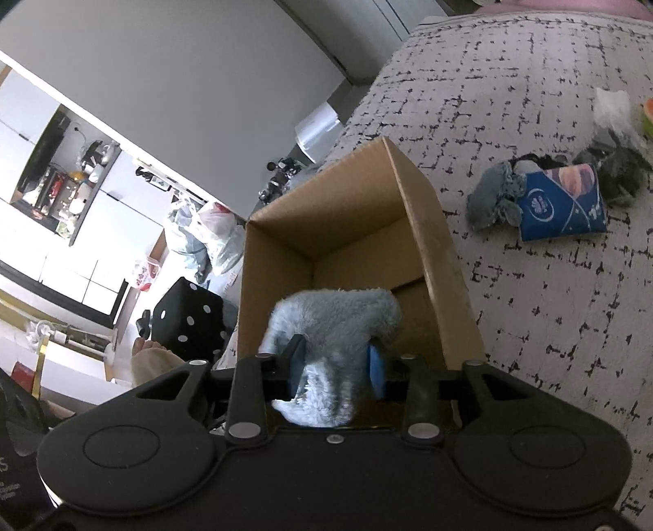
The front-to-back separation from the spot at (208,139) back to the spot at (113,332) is 1.319 m.
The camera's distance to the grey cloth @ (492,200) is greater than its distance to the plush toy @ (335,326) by 0.076 m.
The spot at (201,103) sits 1.011 m from the camera.
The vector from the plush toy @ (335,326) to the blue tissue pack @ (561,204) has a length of 0.180 m.
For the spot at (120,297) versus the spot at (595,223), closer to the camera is the spot at (595,223).
